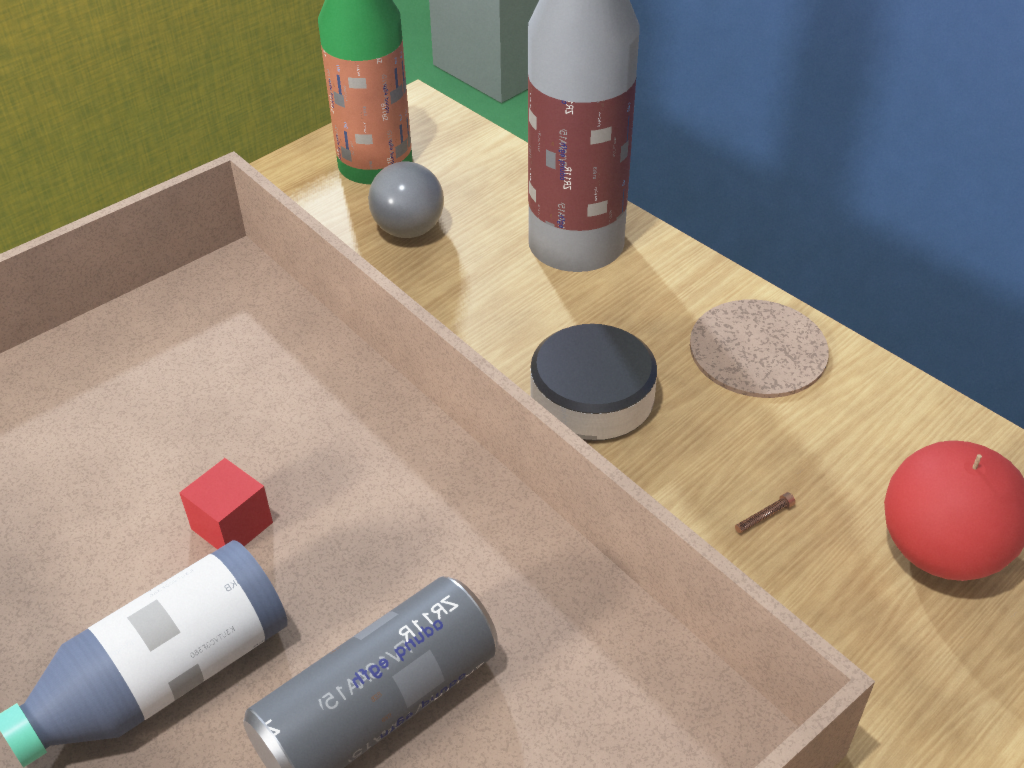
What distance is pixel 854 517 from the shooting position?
0.752m

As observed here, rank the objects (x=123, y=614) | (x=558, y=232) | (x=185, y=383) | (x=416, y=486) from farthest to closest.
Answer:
1. (x=558, y=232)
2. (x=185, y=383)
3. (x=416, y=486)
4. (x=123, y=614)

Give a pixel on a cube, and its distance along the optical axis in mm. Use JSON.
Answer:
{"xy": [226, 505], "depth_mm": 714}

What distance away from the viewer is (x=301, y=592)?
713mm

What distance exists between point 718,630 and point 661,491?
12.5cm

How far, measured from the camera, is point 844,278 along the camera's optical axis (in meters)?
1.180

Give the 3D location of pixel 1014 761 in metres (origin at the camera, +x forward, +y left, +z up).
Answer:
(0.636, -0.267, -0.201)

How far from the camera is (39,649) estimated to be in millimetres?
687

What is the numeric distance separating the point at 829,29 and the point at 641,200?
346 mm

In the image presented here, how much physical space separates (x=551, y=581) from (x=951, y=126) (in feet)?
1.836

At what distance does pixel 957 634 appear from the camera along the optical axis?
2.268ft

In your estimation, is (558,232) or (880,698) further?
(558,232)

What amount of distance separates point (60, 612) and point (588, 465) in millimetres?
322

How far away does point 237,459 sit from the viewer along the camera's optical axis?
2.582 ft

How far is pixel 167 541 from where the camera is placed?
0.740 meters

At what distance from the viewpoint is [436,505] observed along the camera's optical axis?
2.487ft

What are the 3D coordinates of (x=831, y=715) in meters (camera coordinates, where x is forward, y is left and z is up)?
(0.573, -0.153, -0.159)

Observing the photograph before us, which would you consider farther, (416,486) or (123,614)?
(416,486)
